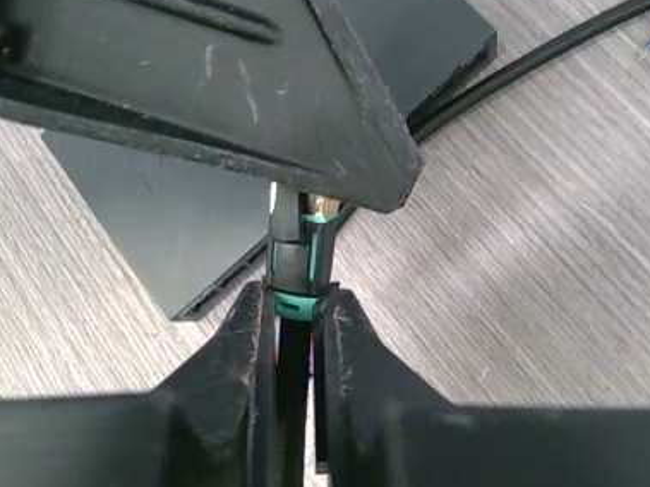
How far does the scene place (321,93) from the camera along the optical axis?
11.5 cm

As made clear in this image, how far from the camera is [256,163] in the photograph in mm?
117

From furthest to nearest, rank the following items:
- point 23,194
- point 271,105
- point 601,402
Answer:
point 23,194 > point 601,402 > point 271,105

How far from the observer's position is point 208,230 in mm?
251

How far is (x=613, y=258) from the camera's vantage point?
23.6cm

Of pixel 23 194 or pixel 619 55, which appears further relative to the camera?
pixel 23 194

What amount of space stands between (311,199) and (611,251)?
0.149 m

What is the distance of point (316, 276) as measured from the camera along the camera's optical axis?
0.131 metres

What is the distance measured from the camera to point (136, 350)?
27.8 cm

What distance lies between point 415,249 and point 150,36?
16.2cm

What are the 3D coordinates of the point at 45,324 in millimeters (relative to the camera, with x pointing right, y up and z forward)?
(-121, -35, 290)

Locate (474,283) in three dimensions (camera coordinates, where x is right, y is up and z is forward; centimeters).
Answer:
(5.5, -1.5, 24.7)

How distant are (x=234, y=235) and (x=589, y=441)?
22.0 centimetres

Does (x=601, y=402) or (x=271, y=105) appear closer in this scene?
(x=271, y=105)

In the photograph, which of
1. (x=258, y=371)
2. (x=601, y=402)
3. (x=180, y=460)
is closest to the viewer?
(x=180, y=460)

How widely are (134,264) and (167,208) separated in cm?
2.5

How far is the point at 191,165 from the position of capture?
0.837ft

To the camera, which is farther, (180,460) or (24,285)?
(24,285)

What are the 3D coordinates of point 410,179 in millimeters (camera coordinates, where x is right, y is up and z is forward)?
(16, 12, 123)

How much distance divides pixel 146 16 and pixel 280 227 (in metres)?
0.045

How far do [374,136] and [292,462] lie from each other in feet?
0.210

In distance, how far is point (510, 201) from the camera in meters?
0.247

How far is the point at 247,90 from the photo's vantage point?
114 millimetres
